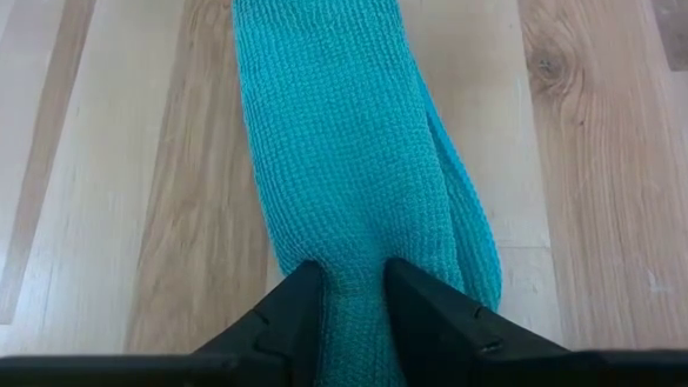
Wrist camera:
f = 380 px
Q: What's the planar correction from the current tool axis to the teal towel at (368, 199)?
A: 1 cm to the right, 2 cm up
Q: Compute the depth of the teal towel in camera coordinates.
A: ~11 cm
